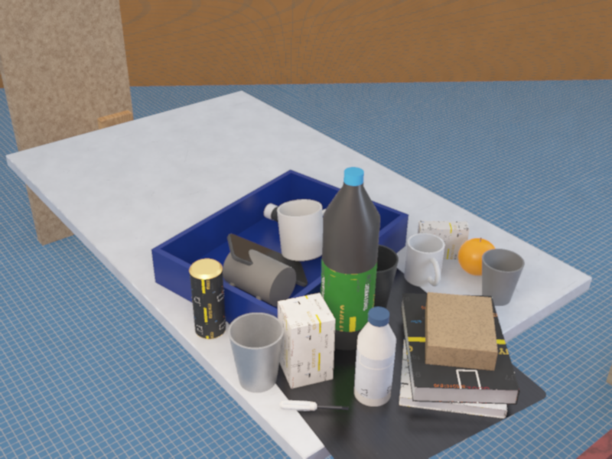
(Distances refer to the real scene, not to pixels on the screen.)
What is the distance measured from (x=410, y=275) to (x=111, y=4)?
2.02m

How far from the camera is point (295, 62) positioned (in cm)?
466.9

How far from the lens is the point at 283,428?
106.9cm

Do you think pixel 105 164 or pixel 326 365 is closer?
pixel 326 365

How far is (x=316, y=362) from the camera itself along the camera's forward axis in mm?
1126

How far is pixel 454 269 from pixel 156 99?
3.44m

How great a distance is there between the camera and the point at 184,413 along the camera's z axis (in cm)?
233.8

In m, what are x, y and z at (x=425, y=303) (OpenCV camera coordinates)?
(0.204, 0.126, 1.245)

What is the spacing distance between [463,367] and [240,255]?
42.9 centimetres

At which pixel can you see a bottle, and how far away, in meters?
(375,359), 1.058 meters

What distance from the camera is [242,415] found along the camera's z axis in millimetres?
2333

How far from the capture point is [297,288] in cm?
134.9

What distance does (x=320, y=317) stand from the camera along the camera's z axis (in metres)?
1.09

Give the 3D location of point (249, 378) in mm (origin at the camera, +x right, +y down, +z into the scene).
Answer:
(-86, 225, 1109)

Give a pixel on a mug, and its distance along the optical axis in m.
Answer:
(424,263), 1.336 m

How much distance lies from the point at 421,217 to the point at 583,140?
2863 millimetres

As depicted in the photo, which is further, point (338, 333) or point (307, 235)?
point (307, 235)

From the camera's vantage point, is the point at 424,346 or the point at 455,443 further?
the point at 424,346

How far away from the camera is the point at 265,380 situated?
1.11 meters
